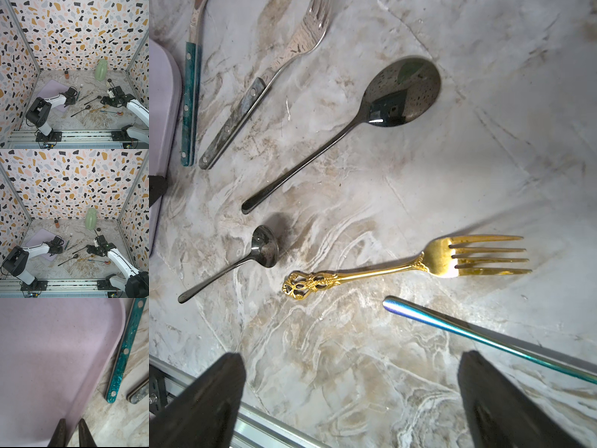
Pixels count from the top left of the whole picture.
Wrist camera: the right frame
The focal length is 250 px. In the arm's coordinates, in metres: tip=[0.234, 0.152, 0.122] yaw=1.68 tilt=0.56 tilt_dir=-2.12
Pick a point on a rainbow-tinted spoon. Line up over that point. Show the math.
Rainbow-tinted spoon: pixel (505, 342)
Going straight down, the gripper lands at: (420, 274)
Error right in the image ≈ 0.058 m
Error up in the image ≈ -0.037 m
Image right, in the arm's axes = (cos(yaw), sin(yaw)) = (cos(1.68), sin(1.68)) = (-0.109, 0.994)
Image up, in the arm's axes = (-sin(yaw), cos(yaw)) = (-0.994, -0.109)
Move = error right × image right + error up × image up = 0.058 × (-0.109, 0.994) + (-0.037) × (-0.994, -0.109) = (0.030, 0.062) m
Goal = tip + move = (0.234, 0.152) + (0.030, 0.062) = (0.264, 0.214) m
Length of the move = √(0.030² + 0.062²) = 0.069 m
Lined up before moving (within 0.02 m)? 0.069 ≥ 0.02, so no
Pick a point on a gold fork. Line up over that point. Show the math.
Gold fork: pixel (434, 260)
Going straight down, the gripper lands at: (420, 274)
Error right in the image ≈ 0.010 m
Error up in the image ≈ 0.012 m
Image right, in the arm's axes = (cos(yaw), sin(yaw)) = (cos(1.68), sin(1.68)) = (-0.109, 0.994)
Image up, in the arm's axes = (-sin(yaw), cos(yaw)) = (-0.994, -0.109)
Move = error right × image right + error up × image up = 0.010 × (-0.109, 0.994) + 0.012 × (-0.994, -0.109) = (-0.013, 0.009) m
Goal = tip + move = (0.234, 0.152) + (-0.013, 0.009) = (0.221, 0.161) m
Length of the move = √((-0.013)² + 0.009²) = 0.016 m
Lined up before moving (within 0.02 m)? 0.016 < 0.02, so yes
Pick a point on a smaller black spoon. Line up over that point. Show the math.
Smaller black spoon: pixel (262, 246)
Going straight down, the gripper lands at: (420, 274)
Error right in the image ≈ -0.138 m
Error up in the image ≈ 0.011 m
Image right, in the arm's axes = (cos(yaw), sin(yaw)) = (cos(1.68), sin(1.68)) = (-0.109, 0.994)
Image up, in the arm's axes = (-sin(yaw), cos(yaw)) = (-0.994, -0.109)
Move = error right × image right + error up × image up = -0.138 × (-0.109, 0.994) + 0.011 × (-0.994, -0.109) = (0.004, -0.138) m
Goal = tip + move = (0.234, 0.152) + (0.004, -0.138) = (0.238, 0.014) m
Length of the move = √(0.004² + (-0.138)²) = 0.138 m
Lined up before moving (within 0.02 m)? 0.138 ≥ 0.02, so no
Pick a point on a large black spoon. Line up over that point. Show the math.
Large black spoon: pixel (372, 113)
Going straight down, the gripper lands at: (420, 274)
Error right in the image ≈ -0.037 m
Error up in the image ≈ 0.112 m
Image right, in the arm's axes = (cos(yaw), sin(yaw)) = (cos(1.68), sin(1.68)) = (-0.109, 0.994)
Image up, in the arm's axes = (-sin(yaw), cos(yaw)) = (-0.994, -0.109)
Move = error right × image right + error up × image up = -0.037 × (-0.109, 0.994) + 0.112 × (-0.994, -0.109) = (-0.107, -0.049) m
Goal = tip + move = (0.234, 0.152) + (-0.107, -0.049) = (0.127, 0.103) m
Length of the move = √((-0.107)² + (-0.049)²) = 0.118 m
Lined up before moving (within 0.02 m)? 0.118 ≥ 0.02, so no
